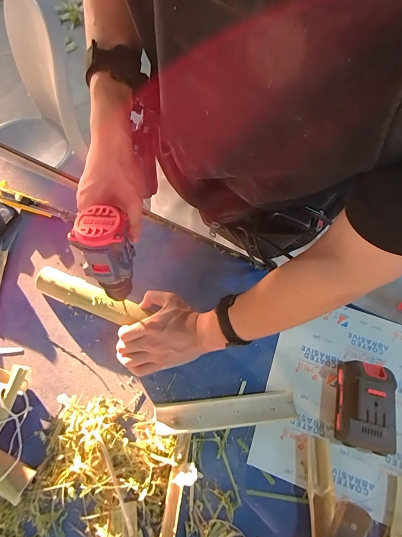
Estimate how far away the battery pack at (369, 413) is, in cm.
41.8
